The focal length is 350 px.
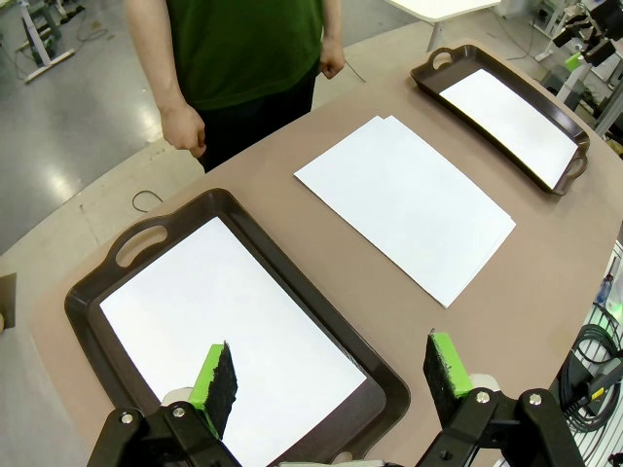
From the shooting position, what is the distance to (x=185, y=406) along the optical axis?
0.098 meters

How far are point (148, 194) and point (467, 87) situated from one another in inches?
54.14

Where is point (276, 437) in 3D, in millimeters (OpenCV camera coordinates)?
(-39, 230, 360)

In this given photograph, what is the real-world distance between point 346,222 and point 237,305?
0.191 metres

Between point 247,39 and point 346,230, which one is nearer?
point 346,230

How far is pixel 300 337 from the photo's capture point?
1.372ft

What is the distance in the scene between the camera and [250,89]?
640 millimetres

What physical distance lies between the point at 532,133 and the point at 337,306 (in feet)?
1.836

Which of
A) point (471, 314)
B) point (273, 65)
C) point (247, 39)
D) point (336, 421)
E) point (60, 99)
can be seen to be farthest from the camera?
point (60, 99)

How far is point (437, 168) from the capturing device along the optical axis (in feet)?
1.826

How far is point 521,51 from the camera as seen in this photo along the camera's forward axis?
227.4 centimetres

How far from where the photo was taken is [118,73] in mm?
1894

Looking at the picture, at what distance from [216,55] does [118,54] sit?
211.8 cm

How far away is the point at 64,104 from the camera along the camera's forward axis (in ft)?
5.761

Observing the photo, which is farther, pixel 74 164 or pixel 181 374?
pixel 74 164

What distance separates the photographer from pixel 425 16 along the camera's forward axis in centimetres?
85.3

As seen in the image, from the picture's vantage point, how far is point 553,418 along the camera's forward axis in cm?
7.9

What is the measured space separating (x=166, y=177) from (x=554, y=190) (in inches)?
59.90

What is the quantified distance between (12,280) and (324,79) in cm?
204.3

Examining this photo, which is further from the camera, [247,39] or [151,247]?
[247,39]

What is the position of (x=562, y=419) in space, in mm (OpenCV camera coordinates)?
(77, 56, 77)

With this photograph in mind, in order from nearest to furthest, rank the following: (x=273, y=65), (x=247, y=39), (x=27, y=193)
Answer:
(x=247, y=39) → (x=273, y=65) → (x=27, y=193)

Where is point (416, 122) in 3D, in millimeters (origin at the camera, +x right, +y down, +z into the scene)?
(194, -213, 605)
